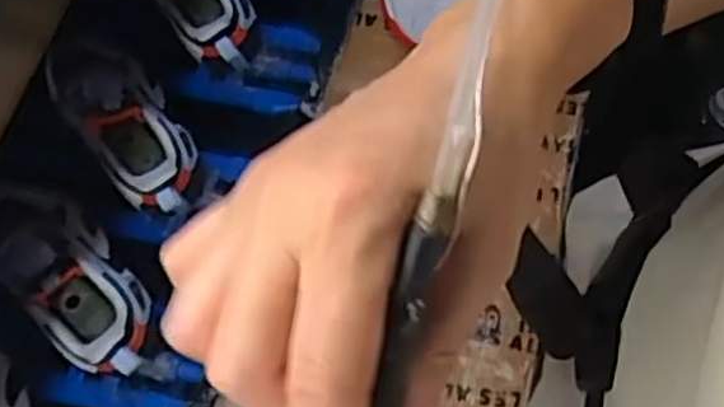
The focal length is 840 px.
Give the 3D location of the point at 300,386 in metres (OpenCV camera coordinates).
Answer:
(-0.014, 0.044, 0.223)

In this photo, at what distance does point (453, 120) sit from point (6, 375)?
23.81 inches

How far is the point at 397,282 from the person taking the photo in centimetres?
22.5

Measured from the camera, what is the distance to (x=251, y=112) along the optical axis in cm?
79.2

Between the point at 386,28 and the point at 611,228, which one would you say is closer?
the point at 611,228

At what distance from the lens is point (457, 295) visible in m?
0.245

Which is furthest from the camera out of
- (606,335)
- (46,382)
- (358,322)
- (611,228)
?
(46,382)

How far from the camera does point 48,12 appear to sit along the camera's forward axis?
78.2 cm

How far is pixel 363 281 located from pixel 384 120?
0.150 ft

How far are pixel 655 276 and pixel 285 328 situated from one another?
0.198 m

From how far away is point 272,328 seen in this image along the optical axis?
0.233 metres

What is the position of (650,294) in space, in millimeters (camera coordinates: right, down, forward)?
(127, 40, 361)

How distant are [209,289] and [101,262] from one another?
18.76 inches

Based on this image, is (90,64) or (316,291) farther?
(90,64)

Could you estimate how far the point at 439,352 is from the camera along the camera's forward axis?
24.3 centimetres

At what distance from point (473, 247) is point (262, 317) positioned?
0.198 ft

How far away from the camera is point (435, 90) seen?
0.818ft

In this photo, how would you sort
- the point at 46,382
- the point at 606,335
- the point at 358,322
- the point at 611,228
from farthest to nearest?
the point at 46,382 > the point at 611,228 > the point at 606,335 > the point at 358,322

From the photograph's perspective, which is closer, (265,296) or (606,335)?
(265,296)

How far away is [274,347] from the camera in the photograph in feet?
0.766

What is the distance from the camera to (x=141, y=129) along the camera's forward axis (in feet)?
2.363

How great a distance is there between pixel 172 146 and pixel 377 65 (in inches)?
7.21

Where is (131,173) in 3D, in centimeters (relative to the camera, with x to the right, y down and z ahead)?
(-17.5, -2.7, 70.7)
